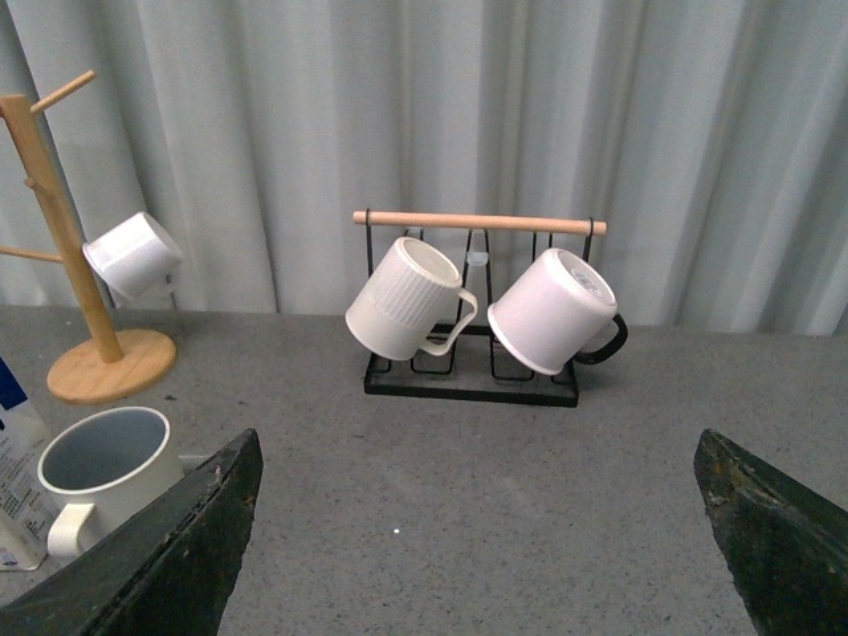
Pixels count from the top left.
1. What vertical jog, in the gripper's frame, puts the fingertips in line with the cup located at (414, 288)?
0.140 m down
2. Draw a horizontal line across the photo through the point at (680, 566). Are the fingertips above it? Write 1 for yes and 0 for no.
1
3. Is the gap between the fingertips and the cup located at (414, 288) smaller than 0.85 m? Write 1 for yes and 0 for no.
1
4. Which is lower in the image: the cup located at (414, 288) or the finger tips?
the finger tips
